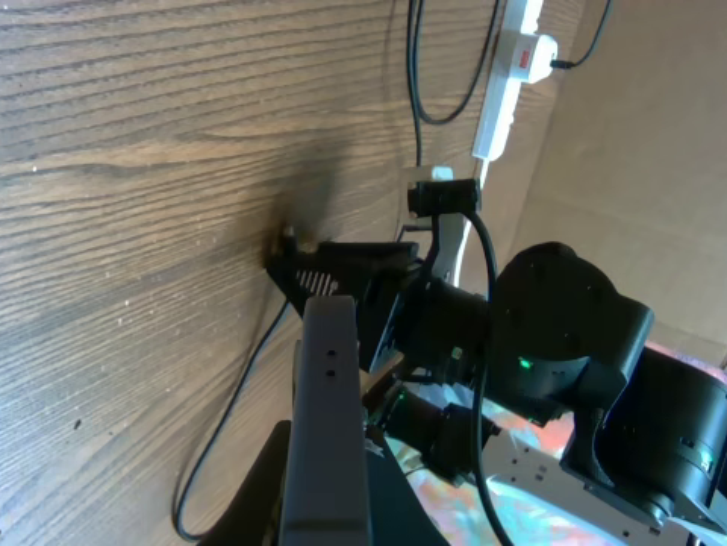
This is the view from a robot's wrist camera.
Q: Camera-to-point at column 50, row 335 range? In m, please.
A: 0.226 meters
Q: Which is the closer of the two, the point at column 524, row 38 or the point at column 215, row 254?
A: the point at column 215, row 254
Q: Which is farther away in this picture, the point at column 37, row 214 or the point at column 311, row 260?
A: the point at column 311, row 260
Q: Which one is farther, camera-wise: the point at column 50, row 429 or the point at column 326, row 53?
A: the point at column 326, row 53
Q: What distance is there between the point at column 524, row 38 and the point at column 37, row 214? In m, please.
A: 0.527 meters
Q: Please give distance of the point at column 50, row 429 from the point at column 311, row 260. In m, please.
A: 0.176 meters
